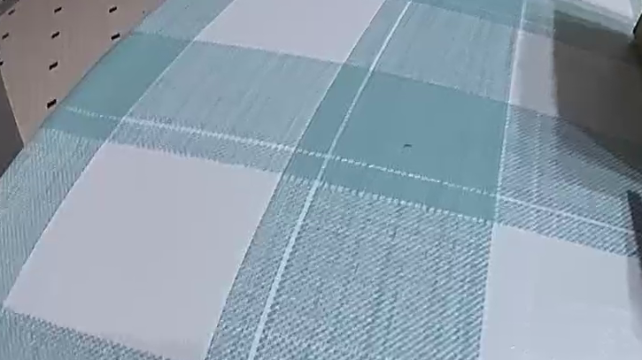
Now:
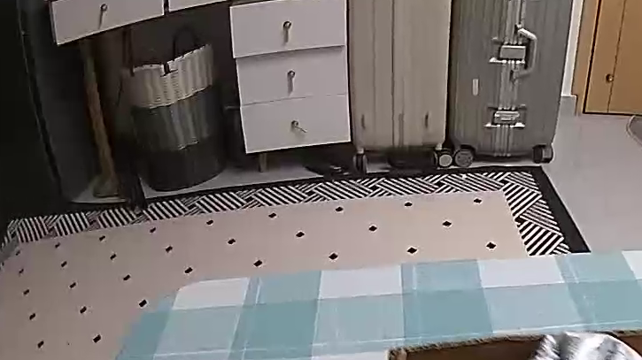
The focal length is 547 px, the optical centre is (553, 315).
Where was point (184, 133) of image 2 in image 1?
out of view
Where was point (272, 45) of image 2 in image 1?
out of view
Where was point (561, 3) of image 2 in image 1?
out of view
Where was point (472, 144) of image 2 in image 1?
out of view
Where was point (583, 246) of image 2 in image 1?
out of view
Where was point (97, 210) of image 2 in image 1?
out of view
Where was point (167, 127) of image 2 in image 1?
out of view
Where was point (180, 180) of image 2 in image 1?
out of view
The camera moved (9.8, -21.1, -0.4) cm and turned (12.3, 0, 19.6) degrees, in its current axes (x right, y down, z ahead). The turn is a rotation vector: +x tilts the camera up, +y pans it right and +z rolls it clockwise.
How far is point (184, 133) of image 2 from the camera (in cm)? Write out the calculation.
Same point in image 1: out of view, so can't triangulate
Depth ≈ 134.2 cm
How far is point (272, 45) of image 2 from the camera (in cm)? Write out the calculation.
Same point in image 1: out of view, so can't triangulate
Depth ≈ 126.5 cm
